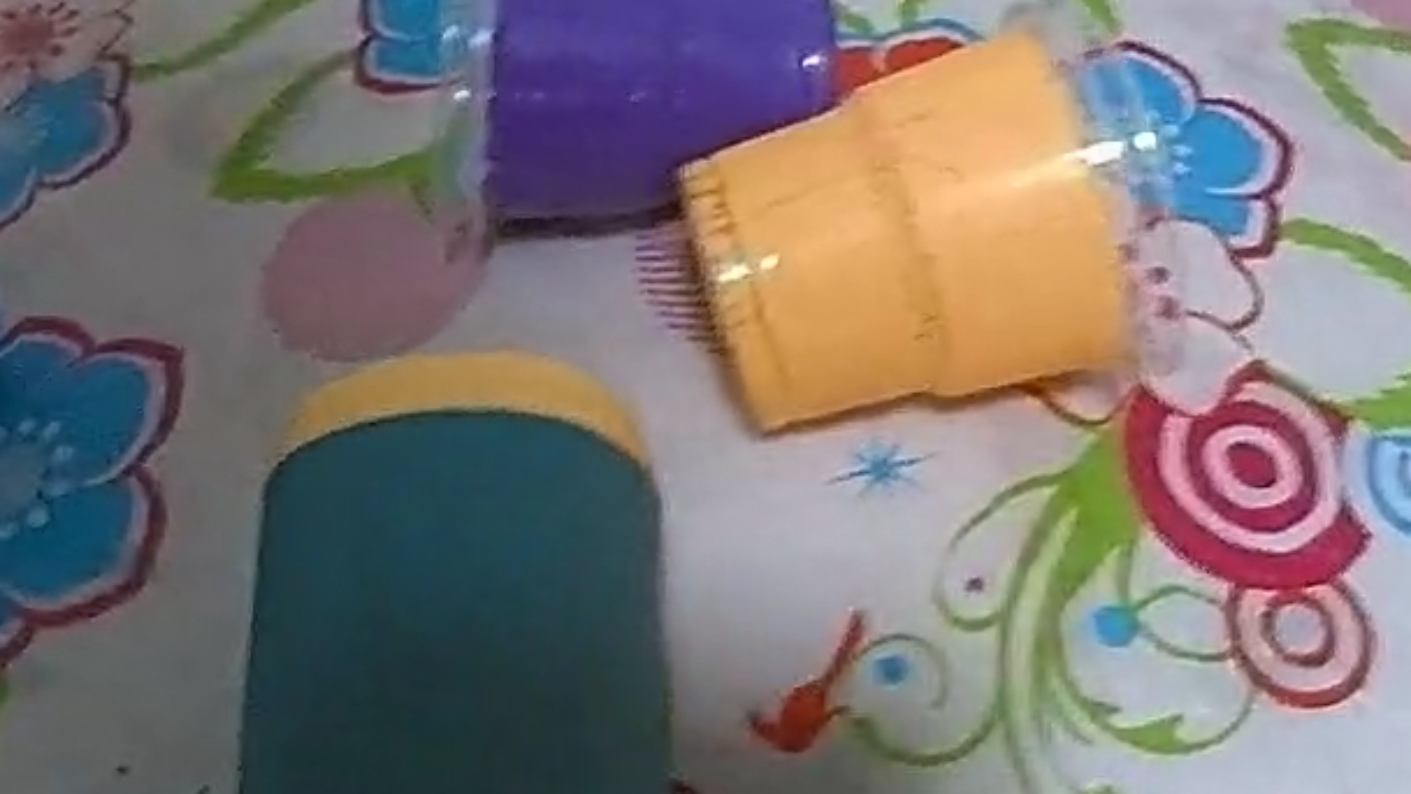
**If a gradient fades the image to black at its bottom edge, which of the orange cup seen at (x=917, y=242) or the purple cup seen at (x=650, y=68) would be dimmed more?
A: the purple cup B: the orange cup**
B

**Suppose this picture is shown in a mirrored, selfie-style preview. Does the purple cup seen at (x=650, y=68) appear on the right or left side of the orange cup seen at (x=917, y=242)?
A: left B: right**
B

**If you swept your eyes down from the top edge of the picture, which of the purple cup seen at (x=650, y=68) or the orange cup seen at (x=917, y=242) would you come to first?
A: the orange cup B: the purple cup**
B

